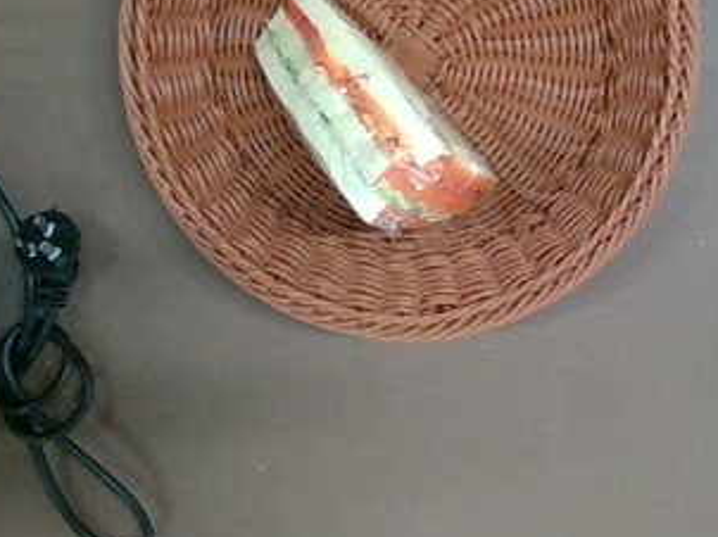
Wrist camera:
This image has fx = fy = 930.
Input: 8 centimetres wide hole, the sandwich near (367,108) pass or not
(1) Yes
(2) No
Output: (1) Yes
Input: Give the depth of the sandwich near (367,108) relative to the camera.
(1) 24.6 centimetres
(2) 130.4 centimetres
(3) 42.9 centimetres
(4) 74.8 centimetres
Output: (3) 42.9 centimetres
